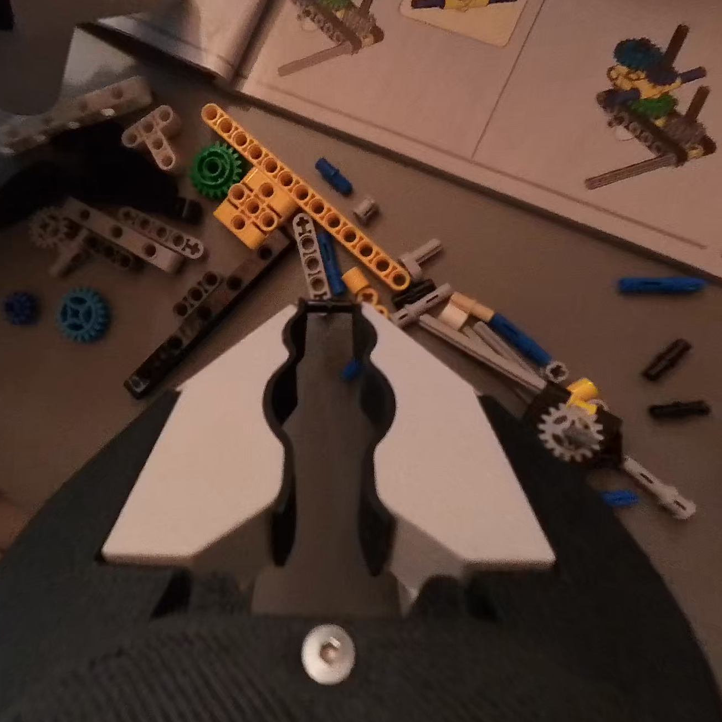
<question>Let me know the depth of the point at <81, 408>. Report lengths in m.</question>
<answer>about 0.177 m</answer>
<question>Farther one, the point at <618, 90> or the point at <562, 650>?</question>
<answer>the point at <618, 90></answer>
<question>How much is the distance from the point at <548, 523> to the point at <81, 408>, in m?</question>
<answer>about 0.178 m</answer>
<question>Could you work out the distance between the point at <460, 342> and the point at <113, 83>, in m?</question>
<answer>about 0.176 m</answer>
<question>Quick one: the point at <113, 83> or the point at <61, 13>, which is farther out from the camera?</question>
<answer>the point at <113, 83></answer>
